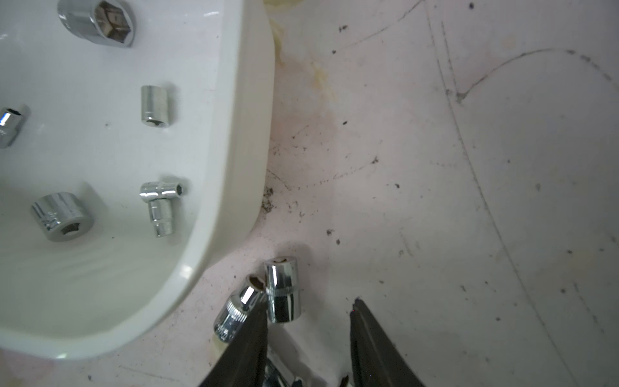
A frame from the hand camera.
<question>Can you tell how far the shiny socket @ x=282, y=276 is from the camera? (in inches) Round it. Return JSON.</question>
<answer>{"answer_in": 4}</answer>
